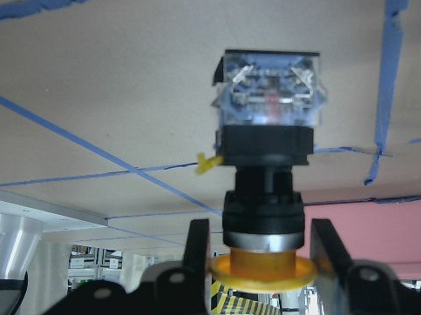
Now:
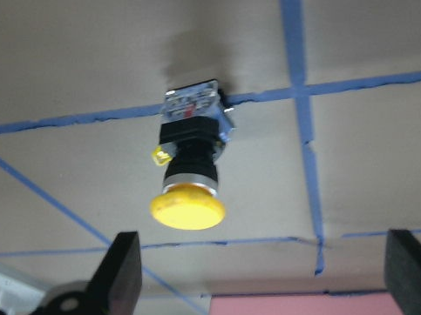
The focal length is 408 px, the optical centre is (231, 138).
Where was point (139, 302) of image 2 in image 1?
[169, 217]
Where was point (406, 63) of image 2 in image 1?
out of view
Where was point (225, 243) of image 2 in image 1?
hidden
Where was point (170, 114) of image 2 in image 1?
moved
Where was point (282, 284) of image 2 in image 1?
[325, 194]
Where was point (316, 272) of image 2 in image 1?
[367, 181]
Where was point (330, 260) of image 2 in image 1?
[386, 168]
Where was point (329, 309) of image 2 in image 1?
[376, 216]
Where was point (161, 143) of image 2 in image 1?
moved
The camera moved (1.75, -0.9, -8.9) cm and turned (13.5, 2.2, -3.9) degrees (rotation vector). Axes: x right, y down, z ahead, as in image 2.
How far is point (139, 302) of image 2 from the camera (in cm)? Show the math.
In image 1: (169, 217)
Lens distortion: small
With the camera's turn undone = (169, 217) rotated by (-13.5, -2.2, 3.9) degrees = (138, 319)
Parallax in y = 319 − 302 = 17 px
Pixels from centre = 319 − 138 = 181 px
Depth = (focal length × move down − pixels from centre × move ahead) ÷ parallax = (408 × (-0.9) − 181 × (-8.9)) ÷ 17 = (-367.2 − (-1610.9)) ÷ 17 = 1243.7 ÷ 17 = 73.2 cm
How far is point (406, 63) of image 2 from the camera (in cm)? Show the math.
In image 1: out of view, so can't triangulate
Depth by eye ≈ 21.7 cm
